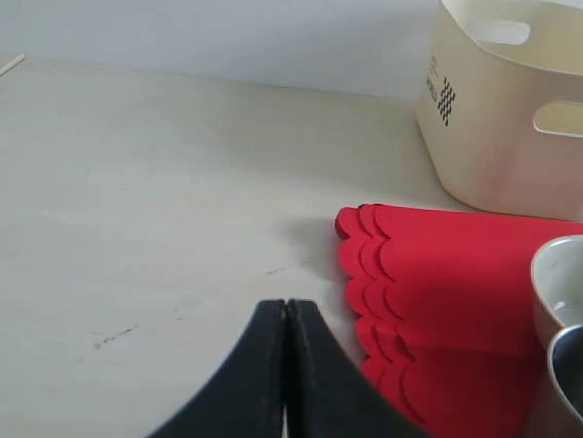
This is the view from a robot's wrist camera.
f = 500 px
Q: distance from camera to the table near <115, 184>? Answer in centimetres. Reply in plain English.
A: Along the camera's viewing axis, the table near <115, 184> is 45.1 cm out.
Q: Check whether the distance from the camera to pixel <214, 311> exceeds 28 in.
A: Nope.
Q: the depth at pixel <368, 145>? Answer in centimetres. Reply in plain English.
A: Pixel <368, 145> is at a depth of 55.5 cm.
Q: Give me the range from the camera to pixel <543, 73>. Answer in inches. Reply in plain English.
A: In this image, the depth of pixel <543, 73> is roughly 14.9 in.
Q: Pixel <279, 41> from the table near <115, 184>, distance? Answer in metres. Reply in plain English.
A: The Euclidean distance from pixel <279, 41> to the table near <115, 184> measures 0.300 m.
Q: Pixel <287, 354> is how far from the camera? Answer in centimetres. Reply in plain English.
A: In this image, the depth of pixel <287, 354> is roughly 9.7 cm.
